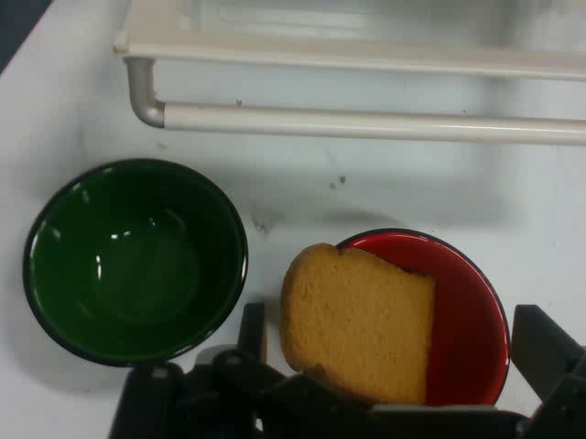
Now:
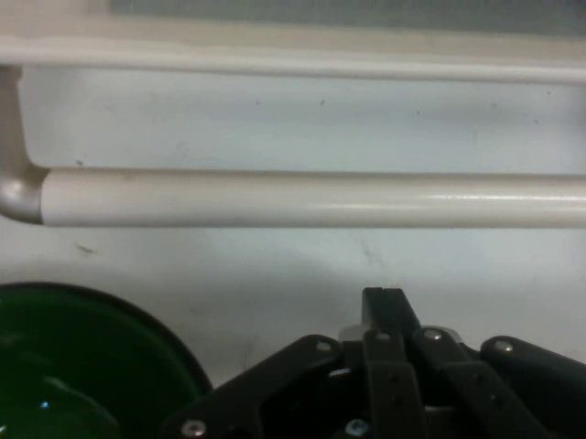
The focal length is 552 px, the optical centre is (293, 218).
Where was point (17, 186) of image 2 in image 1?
[154, 110]
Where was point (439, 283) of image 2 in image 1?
[369, 175]
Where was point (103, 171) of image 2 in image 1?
[190, 104]
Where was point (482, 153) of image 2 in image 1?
[409, 94]
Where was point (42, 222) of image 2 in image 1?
[164, 127]
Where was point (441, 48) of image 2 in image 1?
[347, 53]
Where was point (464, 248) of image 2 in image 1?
[388, 155]
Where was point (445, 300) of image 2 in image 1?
[372, 185]
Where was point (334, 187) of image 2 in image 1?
[297, 116]
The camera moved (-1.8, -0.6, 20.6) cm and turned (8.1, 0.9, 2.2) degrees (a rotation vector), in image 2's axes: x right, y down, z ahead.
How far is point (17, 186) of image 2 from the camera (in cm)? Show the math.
In image 1: (154, 110)
Lens distortion: small
With the camera's turn undone = (154, 110) rotated by (-8.1, -0.9, -2.2) degrees = (145, 195)
Parallax in x = 145 − 17 = 128 px
Pixels from centre = 145 − 293 = -148 px
Depth = (focal length × move right − pixels from centre × move ahead) ÷ parallax = (552 × (-1.8) − (-148) × 20.6) ÷ 128 = (-993.6 − (-3048.8)) ÷ 128 = 2055.2 ÷ 128 = 16.1 cm
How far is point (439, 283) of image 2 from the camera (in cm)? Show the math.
In image 1: (369, 175)
Lens distortion: small
With the camera's turn undone = (369, 175) rotated by (-8.1, -0.9, -2.2) degrees = (360, 250)
Parallax in x = 360 − 439 = -79 px
Pixels from centre = 360 − 293 = 67 px
Depth = (focal length × move right − pixels from centre × move ahead) ÷ parallax = (552 × (-1.8) − 67 × 20.6) ÷ (-79) = (-993.6 − 1380.2) ÷ (-79) = -2373.8 ÷ (-79) = 30.0 cm
